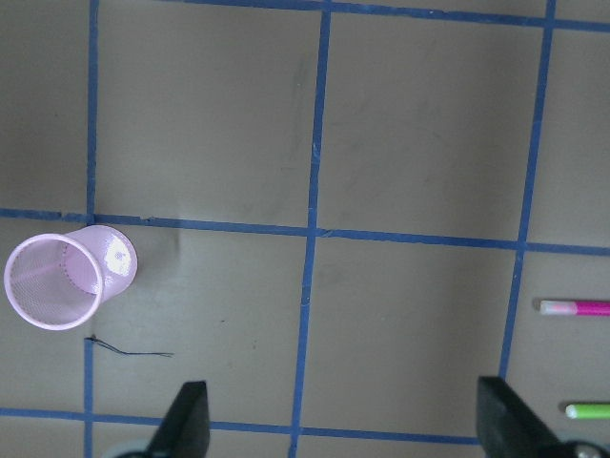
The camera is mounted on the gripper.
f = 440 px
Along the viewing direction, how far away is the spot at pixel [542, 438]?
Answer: 11.0 centimetres
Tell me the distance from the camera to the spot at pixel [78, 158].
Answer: 48.5 centimetres
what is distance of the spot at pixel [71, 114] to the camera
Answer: 47.8 centimetres
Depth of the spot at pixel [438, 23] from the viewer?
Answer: 46.9 centimetres
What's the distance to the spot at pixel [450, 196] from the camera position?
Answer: 49.4 centimetres
